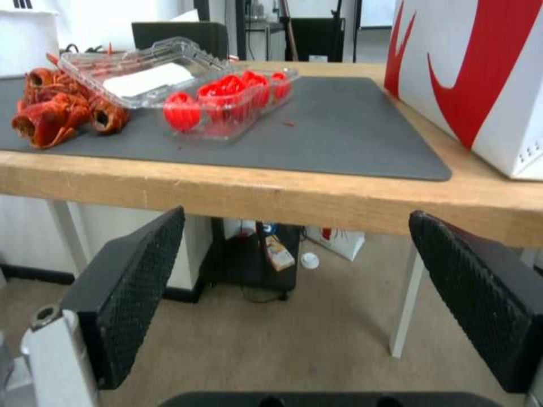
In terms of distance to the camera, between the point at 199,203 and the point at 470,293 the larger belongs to the point at 199,203.
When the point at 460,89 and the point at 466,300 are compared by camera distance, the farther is the point at 460,89.
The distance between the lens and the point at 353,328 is 44.8 inches.
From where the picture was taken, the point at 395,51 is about 16.1 inches away.
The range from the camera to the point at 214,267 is 51.5 inches.
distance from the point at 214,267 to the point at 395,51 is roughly 42.9 inches
